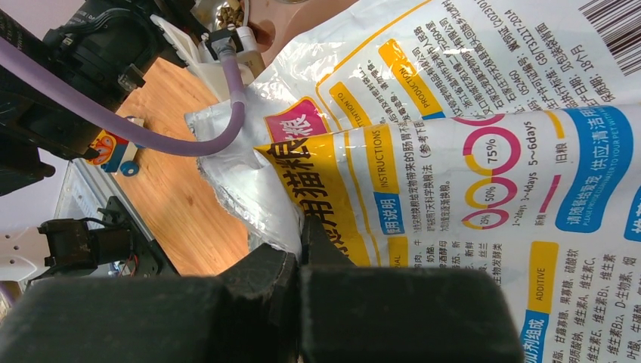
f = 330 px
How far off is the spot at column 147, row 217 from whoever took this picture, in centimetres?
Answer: That's 56.3cm.
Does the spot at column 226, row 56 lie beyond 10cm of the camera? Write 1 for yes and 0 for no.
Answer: 1
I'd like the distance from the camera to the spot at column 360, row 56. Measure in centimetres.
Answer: About 14.9cm.
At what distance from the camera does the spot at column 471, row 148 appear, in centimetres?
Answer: Roughly 11.6cm from the viewpoint.
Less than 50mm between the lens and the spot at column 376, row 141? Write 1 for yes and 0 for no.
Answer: 0
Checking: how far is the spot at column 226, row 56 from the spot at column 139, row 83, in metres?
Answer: Around 0.093m.
